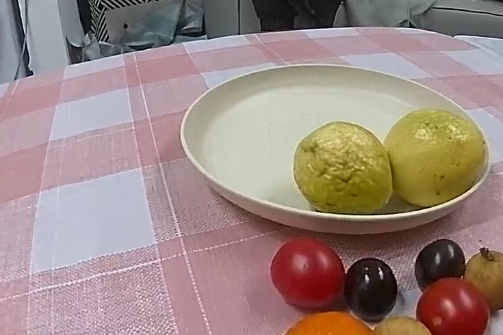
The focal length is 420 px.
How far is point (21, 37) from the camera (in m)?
1.023
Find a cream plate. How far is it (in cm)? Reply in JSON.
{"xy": [242, 133], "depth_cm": 27.8}
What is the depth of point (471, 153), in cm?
20.1
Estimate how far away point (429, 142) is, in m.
0.198
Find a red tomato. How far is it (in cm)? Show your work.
Pixel: (306, 269)
Edge pixels: (270, 273), (344, 273)
Apparent size = 344 - 270 = 74 px
Physical size ≈ 3.0 cm
Distance from the camera = focal length * physical size / apparent size = 420 * 3.0 / 74 = 17.0 cm
